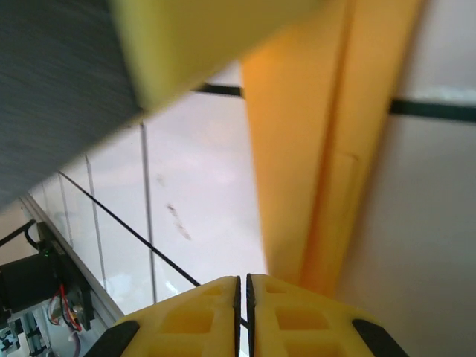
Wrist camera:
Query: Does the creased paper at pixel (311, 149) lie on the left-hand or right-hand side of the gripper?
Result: For the creased paper at pixel (311, 149), it's right.
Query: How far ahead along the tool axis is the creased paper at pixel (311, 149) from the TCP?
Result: Roughly 11 millimeters ahead of the tips.
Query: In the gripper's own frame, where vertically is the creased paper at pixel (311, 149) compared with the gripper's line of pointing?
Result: Jog 43 millimeters up.
